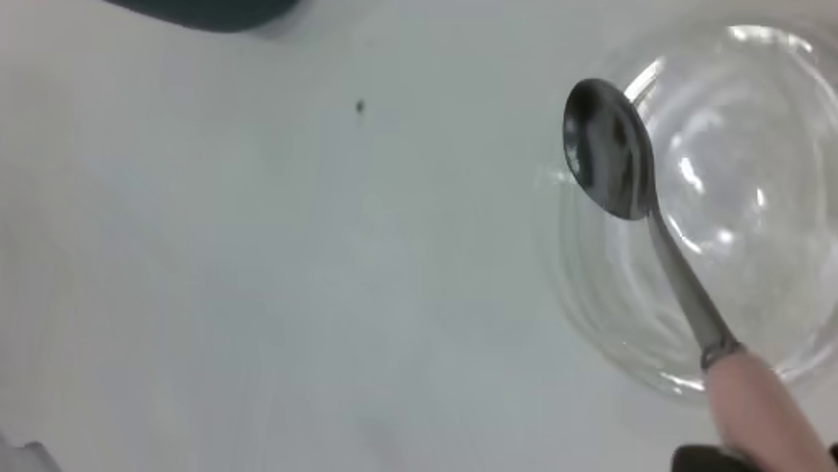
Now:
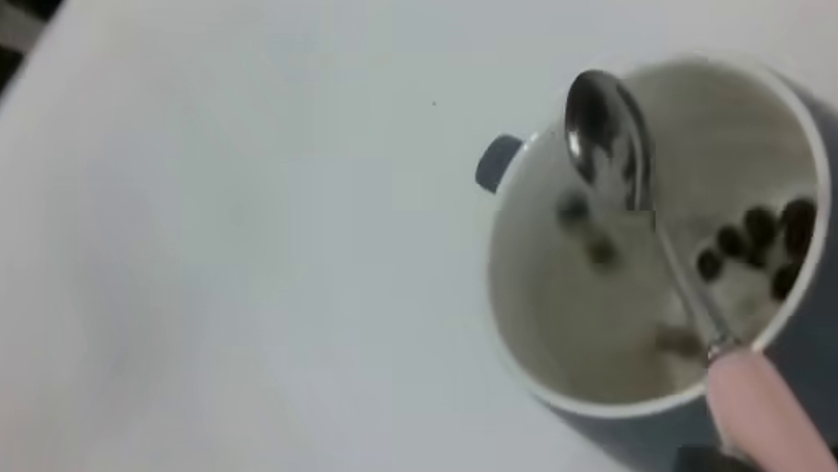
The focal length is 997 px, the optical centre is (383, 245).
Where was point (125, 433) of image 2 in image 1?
[25, 287]
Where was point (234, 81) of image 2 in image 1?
[13, 18]
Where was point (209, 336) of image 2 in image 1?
[48, 187]
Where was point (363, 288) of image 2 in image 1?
[109, 83]
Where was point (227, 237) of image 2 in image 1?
[38, 119]
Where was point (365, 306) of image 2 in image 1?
[113, 92]
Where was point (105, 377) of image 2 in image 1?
[6, 265]
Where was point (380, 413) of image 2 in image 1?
[136, 147]
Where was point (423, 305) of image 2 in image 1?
[137, 65]
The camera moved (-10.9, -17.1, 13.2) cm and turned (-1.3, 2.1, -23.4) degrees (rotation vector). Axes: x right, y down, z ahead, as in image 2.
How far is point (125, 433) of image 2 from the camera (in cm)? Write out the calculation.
Match in image 1: (25, 287)
Lens distortion: small
Corrected for the turn = (25, 287) rotated by (1.3, -2.1, 23.4) degrees = (1, 110)
Shift in y = 110 - 433 = -323 px
Pixels from centre = 110 - 245 = -135 px
Depth = (focal length × move down - pixels from centre × move ahead) / shift = (997 × (-17.1) - (-135) × 13.2) / (-323) = (-17048.7 - (-1782)) / (-323) = -15266.7 / (-323) = 47.3 cm
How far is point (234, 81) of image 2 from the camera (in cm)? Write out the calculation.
Match in image 1: (13, 18)
Lens distortion: small
Corrected for the turn = (13, 18) rotated by (1.3, -2.1, 23.4) degrees = (97, -147)
Shift in y = -147 - 81 = -228 px
Pixels from centre = -147 - 245 = -392 px
Depth = (focal length × move down - pixels from centre × move ahead) / shift = (997 × (-17.1) - (-392) × 13.2) / (-228) = (-17048.7 - (-5174.4)) / (-228) = -11874.3 / (-228) = 52.1 cm
